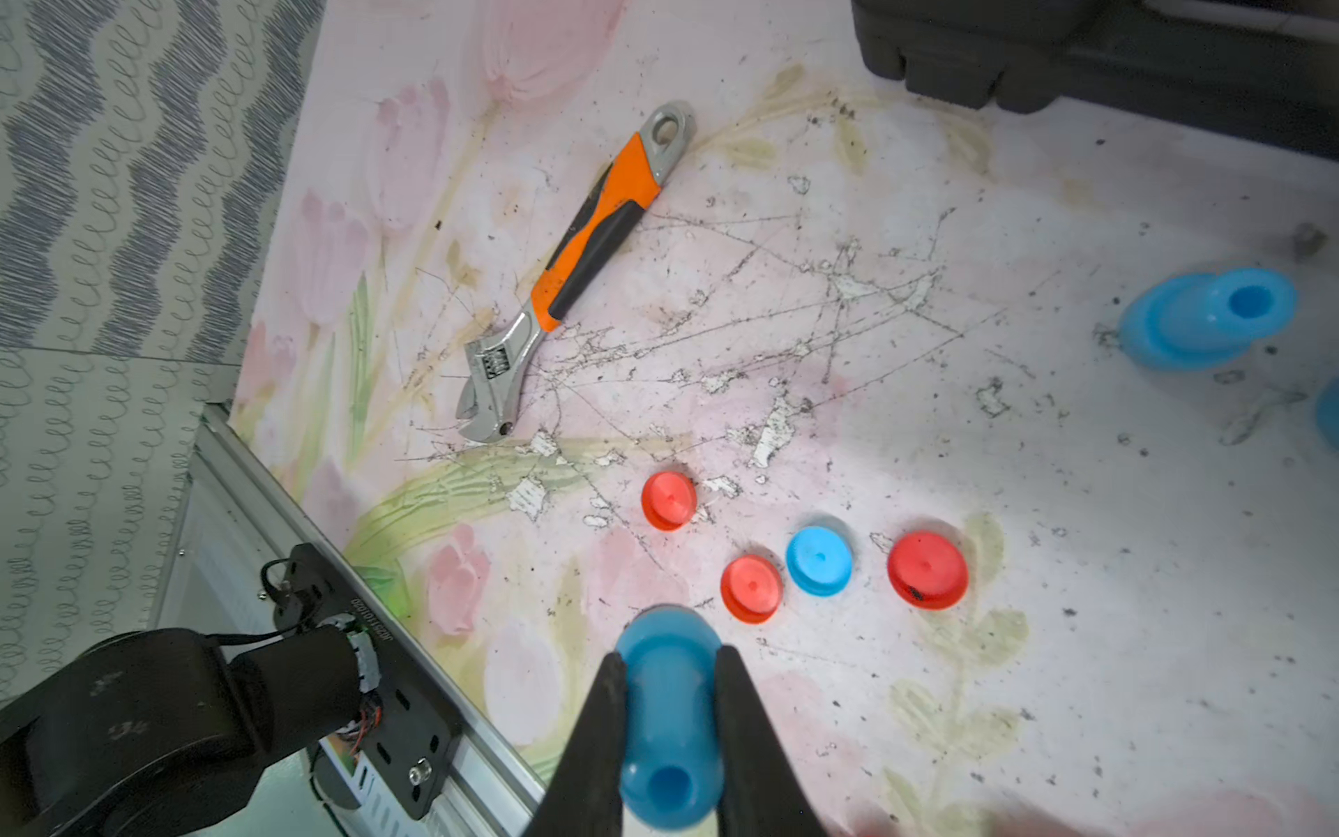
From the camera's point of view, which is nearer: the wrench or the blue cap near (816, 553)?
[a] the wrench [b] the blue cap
b
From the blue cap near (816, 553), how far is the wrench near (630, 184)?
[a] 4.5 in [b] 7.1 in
b
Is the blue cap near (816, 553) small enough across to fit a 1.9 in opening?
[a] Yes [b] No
a
